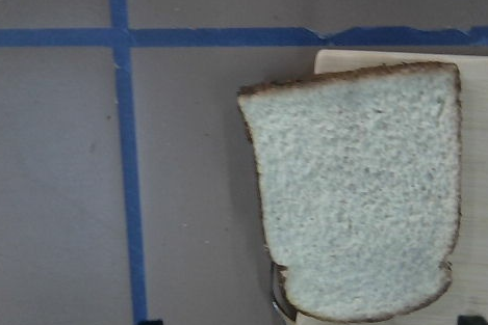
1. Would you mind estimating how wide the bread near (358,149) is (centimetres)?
9.8
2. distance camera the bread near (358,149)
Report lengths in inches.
9.3
